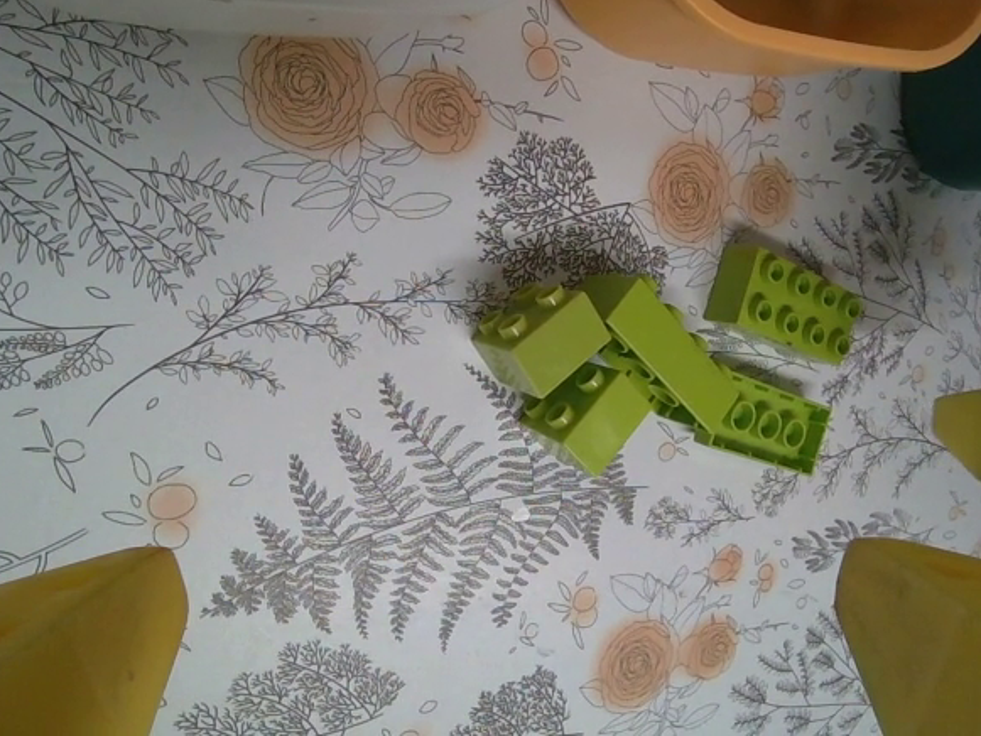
If this photo were rotated a quarter turn clockwise, which part would the lime green brick at (764, 296) end up in, bottom or top?
(A) bottom
(B) top

A

In a left-right mirrored copy of this photo, which side shows the lime green brick at (764, 296), left or right?
(A) left
(B) right

A

Where would the orange container at (905, 9) land, top or bottom, once the image is given a quarter-turn clockwise?
(A) top
(B) bottom

B

